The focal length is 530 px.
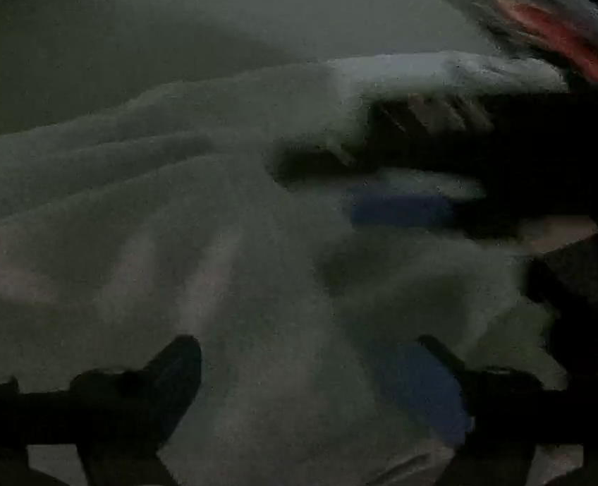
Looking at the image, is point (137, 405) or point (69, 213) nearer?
point (137, 405)

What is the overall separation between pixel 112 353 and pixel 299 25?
32.8 centimetres

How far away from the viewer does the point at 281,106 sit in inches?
13.60

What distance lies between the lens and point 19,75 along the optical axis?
314 millimetres

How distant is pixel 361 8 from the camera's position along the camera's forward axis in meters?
0.479

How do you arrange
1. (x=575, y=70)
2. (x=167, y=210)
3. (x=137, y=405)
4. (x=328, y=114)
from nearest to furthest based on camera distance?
1. (x=137, y=405)
2. (x=167, y=210)
3. (x=328, y=114)
4. (x=575, y=70)

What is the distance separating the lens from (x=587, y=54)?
440mm

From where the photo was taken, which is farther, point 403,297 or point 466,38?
point 466,38

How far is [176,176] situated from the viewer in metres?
0.278

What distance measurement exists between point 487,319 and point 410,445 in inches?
3.68

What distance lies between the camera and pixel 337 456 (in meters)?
0.224

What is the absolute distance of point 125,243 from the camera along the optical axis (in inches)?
9.81

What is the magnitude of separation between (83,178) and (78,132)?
0.126 ft

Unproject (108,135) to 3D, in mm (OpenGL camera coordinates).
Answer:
(-114, 63, -293)

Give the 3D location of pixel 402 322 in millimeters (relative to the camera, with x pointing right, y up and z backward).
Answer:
(54, -42, -271)

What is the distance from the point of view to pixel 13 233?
0.759ft

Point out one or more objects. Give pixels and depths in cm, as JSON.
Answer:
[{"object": "pale grey-green garment", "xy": [110, 231], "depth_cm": 25.0}]

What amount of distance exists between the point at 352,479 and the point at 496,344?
11.8 cm
